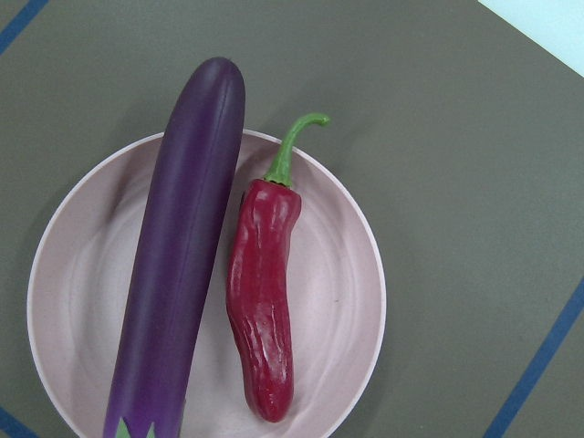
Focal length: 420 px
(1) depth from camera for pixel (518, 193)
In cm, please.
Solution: 27.8
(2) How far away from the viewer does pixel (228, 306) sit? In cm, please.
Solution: 22.9
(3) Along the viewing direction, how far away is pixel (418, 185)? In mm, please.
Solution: 277
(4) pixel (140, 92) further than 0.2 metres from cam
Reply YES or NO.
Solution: YES.
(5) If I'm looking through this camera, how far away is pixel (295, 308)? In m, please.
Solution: 0.261
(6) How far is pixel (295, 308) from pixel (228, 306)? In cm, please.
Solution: 4.9
